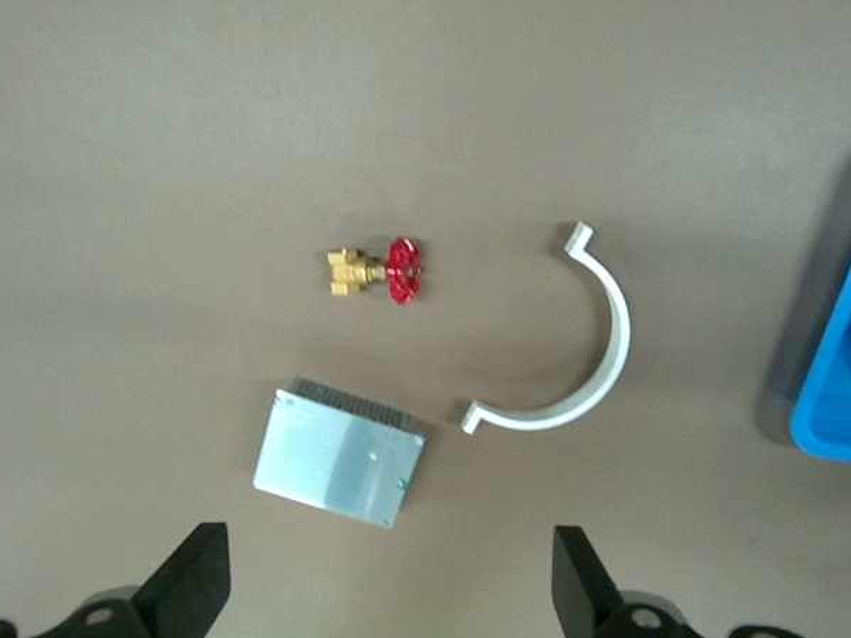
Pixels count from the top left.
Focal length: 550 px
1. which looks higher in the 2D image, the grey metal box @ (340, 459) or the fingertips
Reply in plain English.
The grey metal box @ (340, 459) is higher in the 2D image.
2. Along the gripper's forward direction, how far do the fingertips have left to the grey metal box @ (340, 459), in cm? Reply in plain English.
Looks like 30.6 centimetres.
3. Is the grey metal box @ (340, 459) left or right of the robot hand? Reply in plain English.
Looks like left.
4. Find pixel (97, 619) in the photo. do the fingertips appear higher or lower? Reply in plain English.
The fingertips are higher in the photo.
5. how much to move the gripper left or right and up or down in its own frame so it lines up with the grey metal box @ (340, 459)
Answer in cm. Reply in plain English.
Shift 6.3 centimetres left and 6.2 centimetres down.
